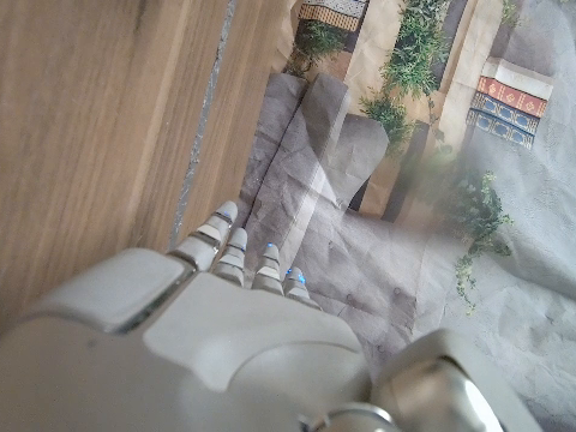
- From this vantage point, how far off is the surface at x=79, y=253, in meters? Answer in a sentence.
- The camera is separated from the surface at x=79, y=253 by 0.148 m.
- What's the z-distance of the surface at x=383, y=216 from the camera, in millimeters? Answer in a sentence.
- The estimated depth of the surface at x=383, y=216 from the camera is 546 mm.
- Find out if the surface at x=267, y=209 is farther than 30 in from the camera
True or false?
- False.
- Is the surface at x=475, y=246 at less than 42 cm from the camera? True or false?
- False.
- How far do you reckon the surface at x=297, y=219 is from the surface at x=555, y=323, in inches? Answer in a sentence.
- Going straight from the surface at x=297, y=219 to the surface at x=555, y=323 covers 21.9 in.
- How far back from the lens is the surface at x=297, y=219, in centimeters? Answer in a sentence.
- The camera sees the surface at x=297, y=219 at a depth of 52.8 cm.
